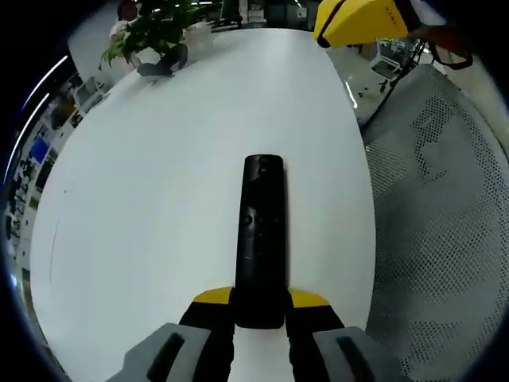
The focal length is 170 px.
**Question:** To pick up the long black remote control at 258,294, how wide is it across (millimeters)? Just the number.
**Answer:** 36

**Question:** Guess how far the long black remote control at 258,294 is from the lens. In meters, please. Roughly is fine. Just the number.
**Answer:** 0.10

